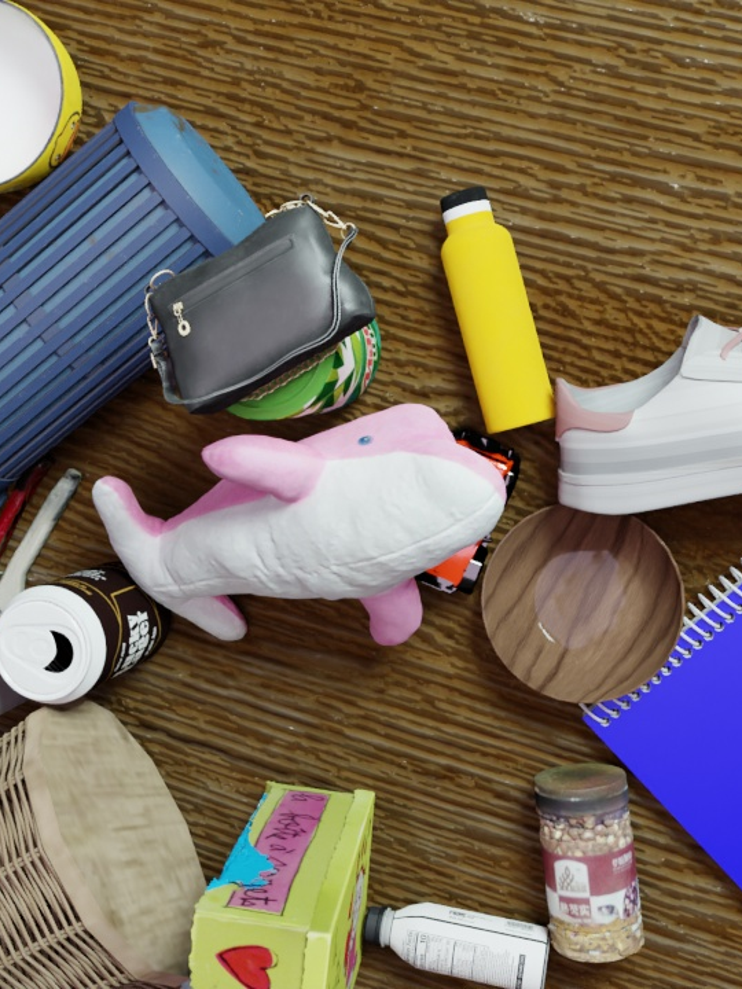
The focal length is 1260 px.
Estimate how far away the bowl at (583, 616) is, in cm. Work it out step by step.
Opposite edges: (480, 604), (685, 604)
Real size ≈ 12.3 cm
Size in the image = 685 − 480 = 205 px
Depth = focal length × real size / size in the image = 1260 × 12.3 / 205 = 75.6 cm
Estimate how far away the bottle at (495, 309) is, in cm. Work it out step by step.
Opposite edges: (461, 189), (523, 426)
Real size ≈ 14.7 cm
Size in the image = √((523 − 461)² + (426 − 189)²) = 245 px
Depth = focal length × real size / size in the image = 1260 × 14.7 / 245 = 75.6 cm
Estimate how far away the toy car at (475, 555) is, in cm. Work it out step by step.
Opposite edges: (489, 435), (448, 593)
Real size ≈ 9.9 cm
Size in the image = √((489 − 448)² + (593 − 435)²) = 163 px
Depth = focal length × real size / size in the image = 1260 × 9.9 / 163 = 76.5 cm
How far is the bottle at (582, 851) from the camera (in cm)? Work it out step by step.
Opposite edges: (578, 763), (600, 962)
Real size ≈ 12.2 cm
Size in the image = √((600 − 578)² + (962 − 763)²) = 200 px
Depth = focal length × real size / size in the image = 1260 × 12.2 / 200 = 76.9 cm
